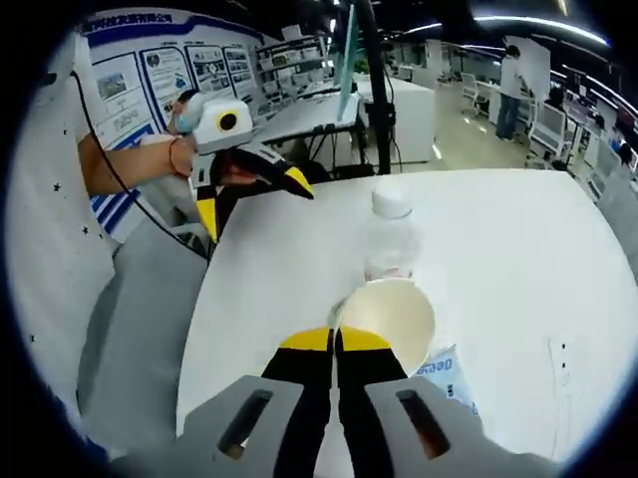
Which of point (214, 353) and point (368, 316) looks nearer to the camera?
point (368, 316)

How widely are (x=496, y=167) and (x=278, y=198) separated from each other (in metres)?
2.446

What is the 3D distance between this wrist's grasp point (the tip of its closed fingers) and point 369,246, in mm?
75

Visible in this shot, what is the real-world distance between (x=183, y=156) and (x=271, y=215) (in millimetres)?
226

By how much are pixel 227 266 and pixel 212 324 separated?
118 mm

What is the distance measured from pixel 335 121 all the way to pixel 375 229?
29.1 centimetres

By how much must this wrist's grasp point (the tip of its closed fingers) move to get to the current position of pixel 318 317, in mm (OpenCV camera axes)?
(-27, 60, 141)

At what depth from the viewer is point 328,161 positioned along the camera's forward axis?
6.061 ft

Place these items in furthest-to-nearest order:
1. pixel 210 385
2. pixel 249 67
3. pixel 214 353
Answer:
pixel 249 67
pixel 214 353
pixel 210 385

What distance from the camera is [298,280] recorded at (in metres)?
0.317

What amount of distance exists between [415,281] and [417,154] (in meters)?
1.861

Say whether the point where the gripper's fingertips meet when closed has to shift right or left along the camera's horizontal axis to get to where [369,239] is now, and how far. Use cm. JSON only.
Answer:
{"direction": "right", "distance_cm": 2.3}

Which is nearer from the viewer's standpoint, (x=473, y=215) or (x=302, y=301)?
(x=302, y=301)

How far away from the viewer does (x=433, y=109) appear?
4.674 ft

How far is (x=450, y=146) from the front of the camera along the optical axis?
2.132m

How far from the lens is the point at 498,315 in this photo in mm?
208

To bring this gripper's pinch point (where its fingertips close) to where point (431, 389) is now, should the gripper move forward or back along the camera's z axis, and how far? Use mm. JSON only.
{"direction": "back", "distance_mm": 81}

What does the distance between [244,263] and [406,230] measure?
29.5 centimetres

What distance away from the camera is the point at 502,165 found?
5.739ft

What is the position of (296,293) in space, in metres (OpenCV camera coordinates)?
(-0.050, 0.090, 0.301)

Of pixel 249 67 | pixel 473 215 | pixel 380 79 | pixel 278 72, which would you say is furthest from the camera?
pixel 278 72

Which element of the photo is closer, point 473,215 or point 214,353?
point 214,353

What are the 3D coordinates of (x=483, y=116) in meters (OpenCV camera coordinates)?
(3.044, -2.307, 2.839)

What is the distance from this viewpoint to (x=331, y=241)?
361mm

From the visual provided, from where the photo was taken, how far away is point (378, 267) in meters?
0.186

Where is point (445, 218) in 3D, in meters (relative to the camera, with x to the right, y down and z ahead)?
(0.216, -0.026, 0.353)

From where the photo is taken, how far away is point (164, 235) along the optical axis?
0.291 m
